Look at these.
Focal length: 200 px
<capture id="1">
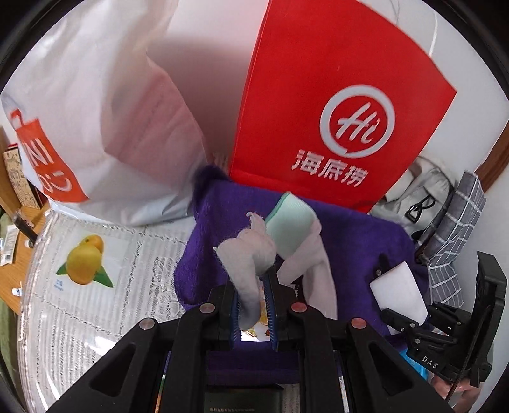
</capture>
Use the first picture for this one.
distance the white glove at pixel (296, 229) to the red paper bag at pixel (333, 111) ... 12.5 cm
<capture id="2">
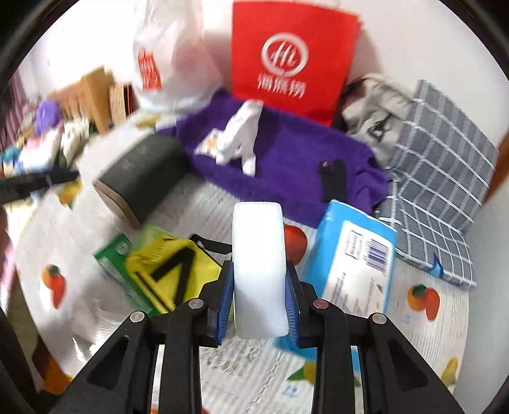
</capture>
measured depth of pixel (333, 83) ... 27.0 cm
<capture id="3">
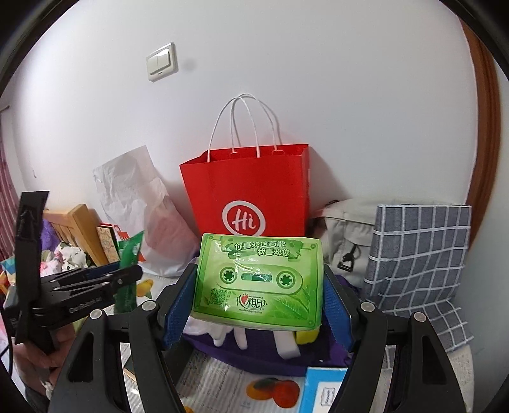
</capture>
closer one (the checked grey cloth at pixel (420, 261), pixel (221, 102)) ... the checked grey cloth at pixel (420, 261)
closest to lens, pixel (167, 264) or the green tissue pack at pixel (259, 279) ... the green tissue pack at pixel (259, 279)
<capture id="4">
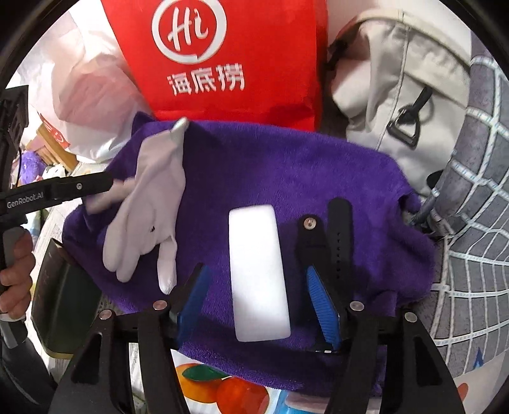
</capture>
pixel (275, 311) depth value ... 9.0 cm
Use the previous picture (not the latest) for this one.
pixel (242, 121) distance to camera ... 37.9 cm
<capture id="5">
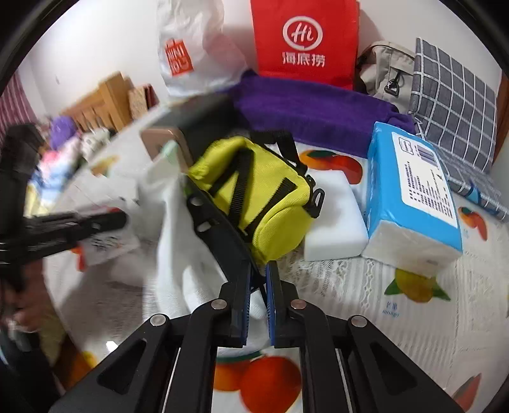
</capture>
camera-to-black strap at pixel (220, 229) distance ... 13.0 cm
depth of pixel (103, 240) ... 15.0 cm
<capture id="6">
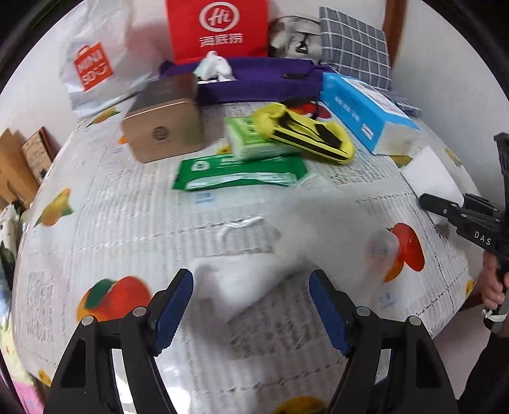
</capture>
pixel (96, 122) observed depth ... 26.5 cm
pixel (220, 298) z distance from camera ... 12.4 cm
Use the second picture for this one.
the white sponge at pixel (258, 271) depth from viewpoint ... 10.7 cm
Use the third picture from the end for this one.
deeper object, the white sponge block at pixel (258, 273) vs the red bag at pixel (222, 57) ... the red bag
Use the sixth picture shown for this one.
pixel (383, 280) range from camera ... 12.7 cm
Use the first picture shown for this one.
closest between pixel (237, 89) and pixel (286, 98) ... pixel (286, 98)
